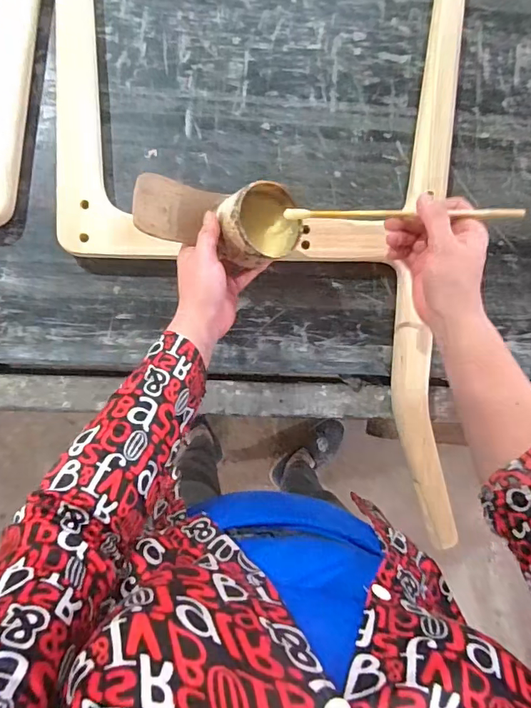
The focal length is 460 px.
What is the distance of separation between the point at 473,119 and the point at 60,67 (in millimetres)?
533

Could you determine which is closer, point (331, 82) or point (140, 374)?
point (140, 374)

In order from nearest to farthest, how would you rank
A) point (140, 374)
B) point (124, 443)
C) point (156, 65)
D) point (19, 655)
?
1. point (19, 655)
2. point (124, 443)
3. point (140, 374)
4. point (156, 65)

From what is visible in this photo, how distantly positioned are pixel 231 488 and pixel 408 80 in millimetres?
1082

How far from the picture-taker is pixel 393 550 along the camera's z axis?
34.0 cm

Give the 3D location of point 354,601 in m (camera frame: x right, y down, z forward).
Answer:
(0.053, 0.147, 0.288)

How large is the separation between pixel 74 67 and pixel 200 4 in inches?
7.39

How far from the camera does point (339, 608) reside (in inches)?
11.06

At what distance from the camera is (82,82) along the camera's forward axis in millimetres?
529

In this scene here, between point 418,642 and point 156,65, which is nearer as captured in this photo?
point 418,642

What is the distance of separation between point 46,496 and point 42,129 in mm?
472

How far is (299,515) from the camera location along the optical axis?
1.450ft

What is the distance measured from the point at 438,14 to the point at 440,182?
0.734ft

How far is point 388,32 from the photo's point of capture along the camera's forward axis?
0.59 metres

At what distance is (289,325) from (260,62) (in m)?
0.35

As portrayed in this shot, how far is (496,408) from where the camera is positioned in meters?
0.38

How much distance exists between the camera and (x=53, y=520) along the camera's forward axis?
1.052ft

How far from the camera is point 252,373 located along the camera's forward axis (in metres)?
0.59

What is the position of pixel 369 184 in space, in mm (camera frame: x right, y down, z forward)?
(137, -226, 603)

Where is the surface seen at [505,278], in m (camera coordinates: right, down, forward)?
(0.326, -0.105, 0.631)

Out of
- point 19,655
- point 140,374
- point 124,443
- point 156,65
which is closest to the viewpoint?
point 19,655

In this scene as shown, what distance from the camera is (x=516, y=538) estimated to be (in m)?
0.36

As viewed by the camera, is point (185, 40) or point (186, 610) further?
point (185, 40)
